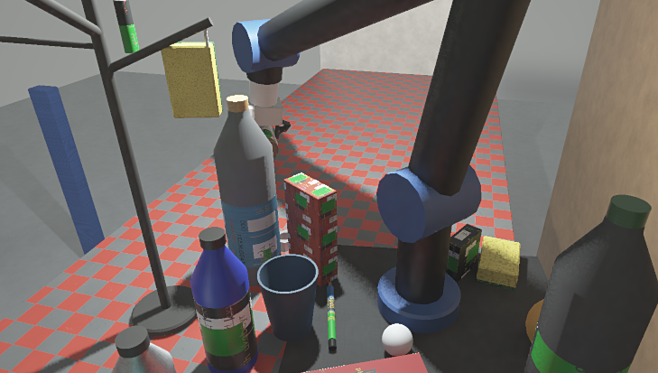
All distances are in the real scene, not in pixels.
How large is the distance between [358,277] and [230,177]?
0.920 ft

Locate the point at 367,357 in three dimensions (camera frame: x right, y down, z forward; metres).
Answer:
(0.054, 0.237, 0.616)

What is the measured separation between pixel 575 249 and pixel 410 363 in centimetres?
26.3

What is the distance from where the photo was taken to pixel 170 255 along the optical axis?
0.83 metres

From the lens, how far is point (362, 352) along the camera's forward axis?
624 millimetres

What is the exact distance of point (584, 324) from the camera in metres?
0.39

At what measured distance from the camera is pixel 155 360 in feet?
1.51

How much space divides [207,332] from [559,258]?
16.30 inches

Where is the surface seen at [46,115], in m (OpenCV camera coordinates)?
(-1.194, -0.302, 1.929)

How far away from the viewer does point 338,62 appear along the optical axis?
2055mm

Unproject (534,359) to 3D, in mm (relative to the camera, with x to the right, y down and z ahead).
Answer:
(215, 181, 456)

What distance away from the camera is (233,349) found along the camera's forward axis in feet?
1.88

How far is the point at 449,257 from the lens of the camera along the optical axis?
730 millimetres

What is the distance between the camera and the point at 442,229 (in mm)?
597

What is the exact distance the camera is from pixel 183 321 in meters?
0.67

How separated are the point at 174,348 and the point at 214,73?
1.275 ft
